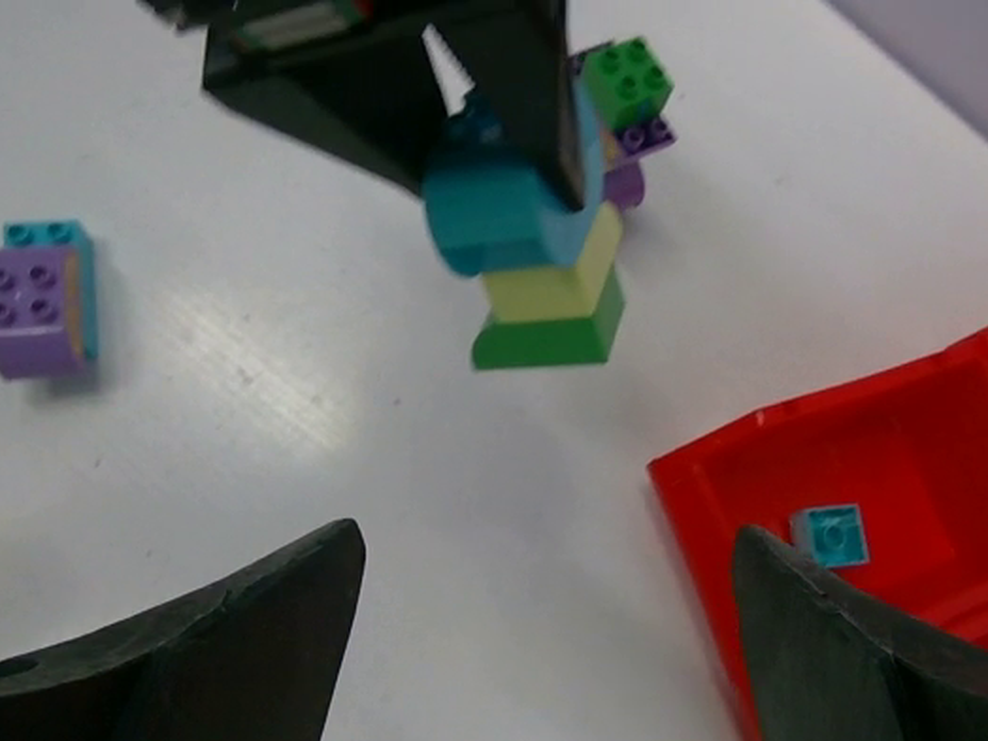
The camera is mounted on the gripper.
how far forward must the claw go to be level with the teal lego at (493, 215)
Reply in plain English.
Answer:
Still 8.3 cm.
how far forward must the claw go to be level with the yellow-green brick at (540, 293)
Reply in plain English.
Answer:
Still 9.2 cm.
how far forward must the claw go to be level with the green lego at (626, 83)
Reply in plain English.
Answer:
Still 26.7 cm.
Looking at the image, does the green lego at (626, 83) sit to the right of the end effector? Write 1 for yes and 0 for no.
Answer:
1
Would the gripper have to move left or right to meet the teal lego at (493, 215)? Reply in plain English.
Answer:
Left, no doubt.
